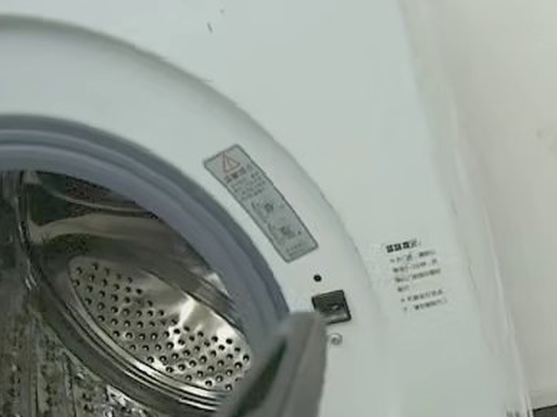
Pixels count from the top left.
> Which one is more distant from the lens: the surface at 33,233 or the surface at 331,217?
surface at 33,233
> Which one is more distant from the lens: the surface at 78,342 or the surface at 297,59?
surface at 78,342
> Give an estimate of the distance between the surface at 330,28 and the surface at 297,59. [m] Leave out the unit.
0.027
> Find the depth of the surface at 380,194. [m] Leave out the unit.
0.435
